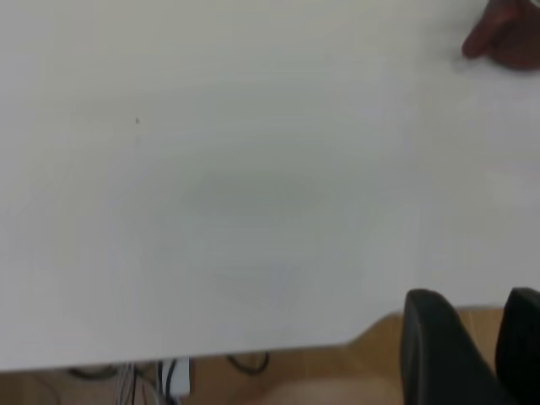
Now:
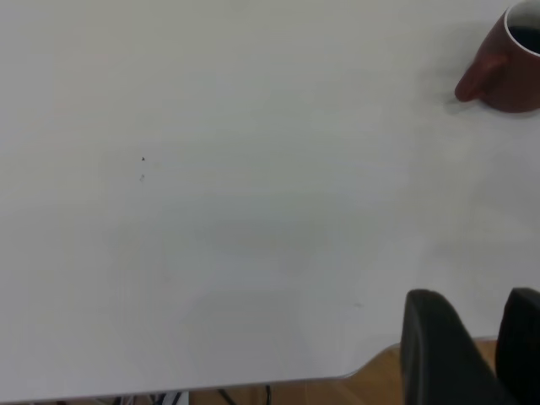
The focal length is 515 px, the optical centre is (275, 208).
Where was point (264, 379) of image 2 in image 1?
[262, 346]
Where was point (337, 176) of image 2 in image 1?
[337, 139]
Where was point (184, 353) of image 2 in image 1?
[182, 320]
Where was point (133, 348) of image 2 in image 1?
[131, 316]
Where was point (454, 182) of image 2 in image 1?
[459, 144]
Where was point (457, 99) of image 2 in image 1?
[465, 55]
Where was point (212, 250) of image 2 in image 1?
[209, 216]
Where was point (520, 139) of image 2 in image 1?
[529, 98]
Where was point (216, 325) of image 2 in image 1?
[214, 292]
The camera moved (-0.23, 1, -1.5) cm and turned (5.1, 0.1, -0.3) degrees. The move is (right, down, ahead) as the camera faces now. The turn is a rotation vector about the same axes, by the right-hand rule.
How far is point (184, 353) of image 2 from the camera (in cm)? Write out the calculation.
Match in image 1: (182, 320)
Lens distortion: small
Corrected for the turn = (182, 320) rotated by (-5.1, -0.1, 0.3) degrees = (178, 369)
Shift in y = 369 - 353 = 16 px
Pixels from centre = 369 - 208 = 161 px
Depth = (focal length * move down - pixels from centre * move ahead) / shift = (515 * 1 - 161 * (-1.5)) / 16 = (515 - (-241.5)) / 16 = 756.5 / 16 = 47.3 cm
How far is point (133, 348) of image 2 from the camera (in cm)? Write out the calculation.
Match in image 1: (131, 316)
Lens distortion: small
Corrected for the turn = (131, 316) rotated by (-5.1, -0.1, 0.3) degrees = (126, 364)
Shift in y = 364 - 348 = 16 px
Pixels from centre = 364 - 208 = 156 px
Depth = (focal length * move down - pixels from centre * move ahead) / shift = (515 * 1 - 156 * (-1.5)) / 16 = (515 - (-234)) / 16 = 749 / 16 = 46.8 cm
